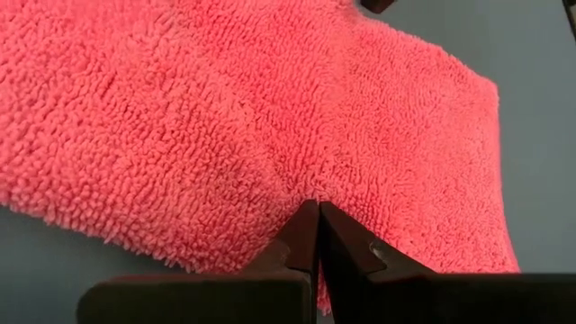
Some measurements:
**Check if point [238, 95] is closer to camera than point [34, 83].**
No.

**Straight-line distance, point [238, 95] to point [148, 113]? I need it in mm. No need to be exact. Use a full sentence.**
From point [238, 95] to point [148, 113] it is 30 mm.

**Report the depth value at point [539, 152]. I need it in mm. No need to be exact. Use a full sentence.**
From where the picture was taken, point [539, 152] is about 191 mm away.

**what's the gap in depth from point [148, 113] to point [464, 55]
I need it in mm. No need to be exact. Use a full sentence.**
The camera's distance to point [464, 55] is greater than its distance to point [148, 113] by 90 mm.

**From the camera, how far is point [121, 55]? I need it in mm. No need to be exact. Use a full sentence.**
The camera is separated from point [121, 55] by 89 mm.

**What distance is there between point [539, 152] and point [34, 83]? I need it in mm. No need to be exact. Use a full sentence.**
A string stretched from point [539, 152] to point [34, 83] would measure 260 mm.

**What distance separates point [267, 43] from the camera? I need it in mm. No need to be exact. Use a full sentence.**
In camera coordinates, point [267, 43] has a depth of 112 mm.

